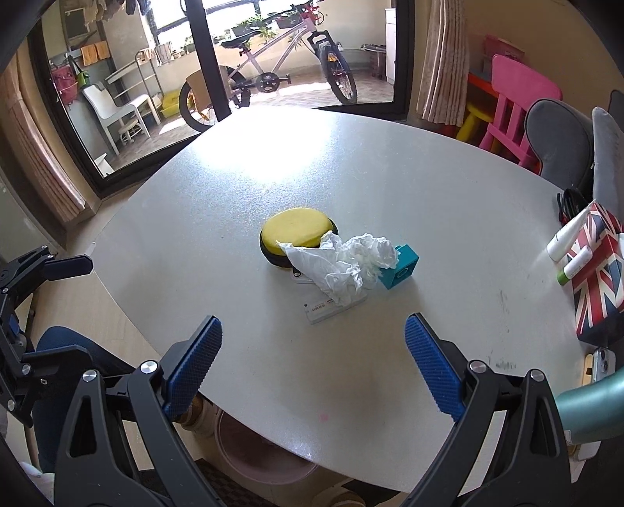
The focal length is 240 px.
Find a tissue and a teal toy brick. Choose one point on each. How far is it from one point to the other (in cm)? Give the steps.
Tissue: pixel (341, 268), depth ≈ 19.0 cm
Teal toy brick: pixel (390, 277), depth ≈ 20.6 cm
Difference across the image ≈ 4.8 cm
Depth difference = 20.6 − 19.0 = 1.6 cm
Total distance = √(difference across the image² + depth difference²) = √(4.8² + 1.6²) = 5.1 cm
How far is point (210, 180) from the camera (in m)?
0.363
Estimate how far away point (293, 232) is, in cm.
22.9
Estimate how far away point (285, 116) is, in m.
0.481
